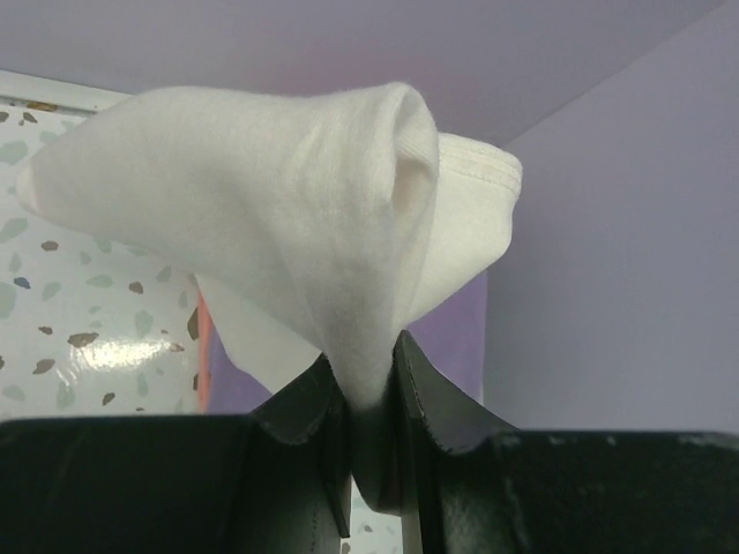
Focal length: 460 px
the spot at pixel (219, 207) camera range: 14 cm
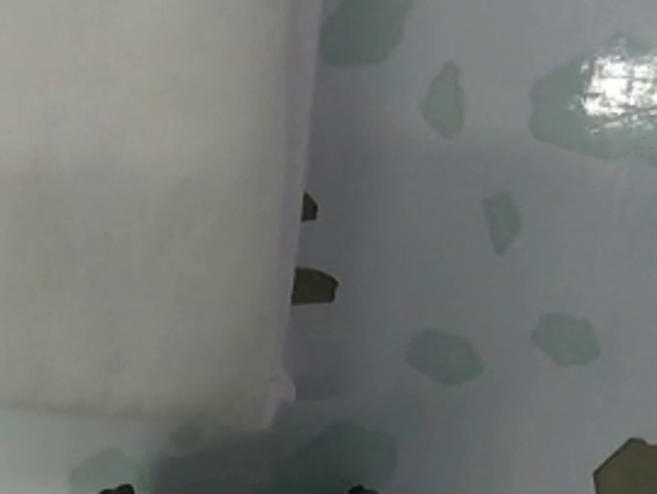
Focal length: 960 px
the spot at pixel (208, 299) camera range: 12 cm
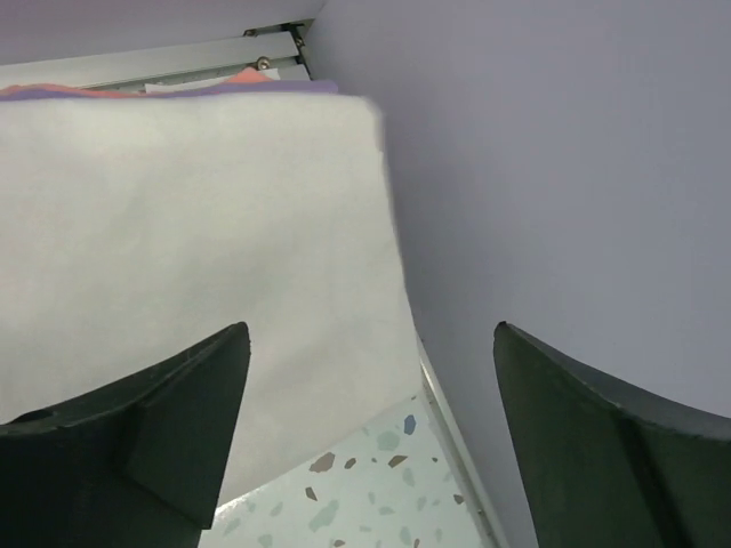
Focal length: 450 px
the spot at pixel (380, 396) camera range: 29 cm
